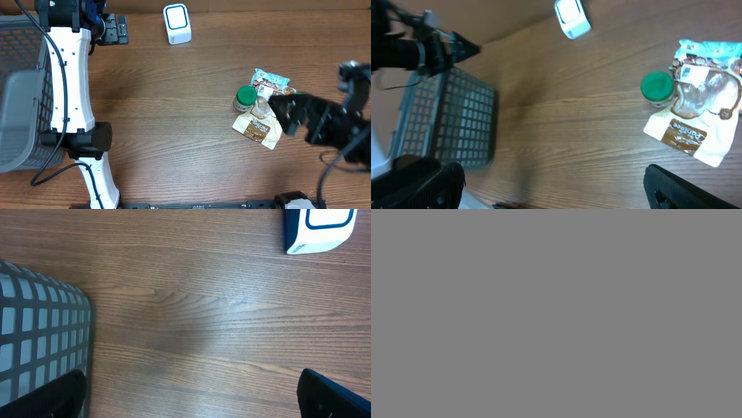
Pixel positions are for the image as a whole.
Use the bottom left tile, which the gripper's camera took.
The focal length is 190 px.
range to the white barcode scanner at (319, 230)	31 centimeters
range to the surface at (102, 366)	40 centimeters
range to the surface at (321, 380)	7 centimeters
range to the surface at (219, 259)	38 centimeters
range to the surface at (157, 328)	39 centimeters
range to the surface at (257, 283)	38 centimeters
